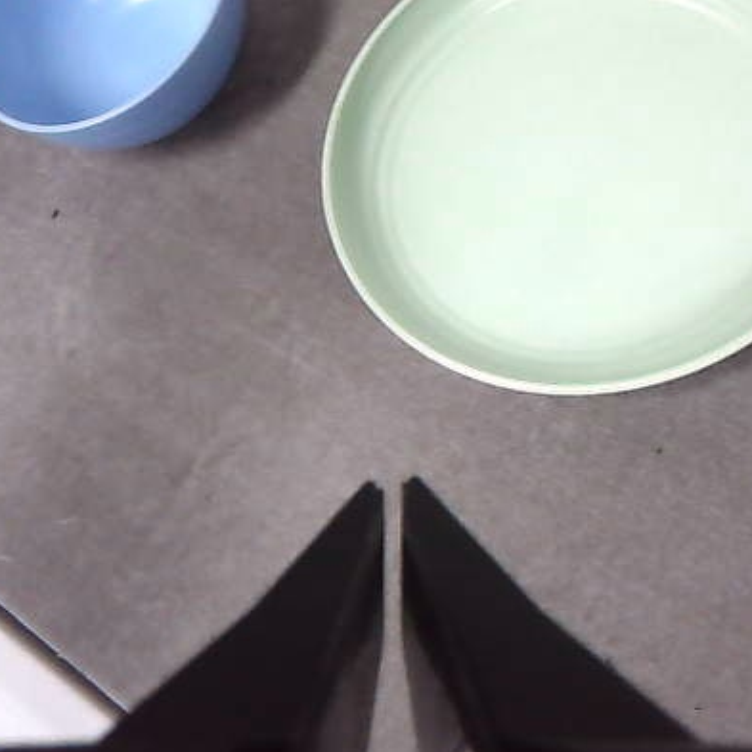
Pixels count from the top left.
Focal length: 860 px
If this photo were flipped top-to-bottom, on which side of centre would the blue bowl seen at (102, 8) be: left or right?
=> Left
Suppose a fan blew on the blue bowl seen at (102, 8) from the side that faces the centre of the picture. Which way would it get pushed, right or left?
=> Left
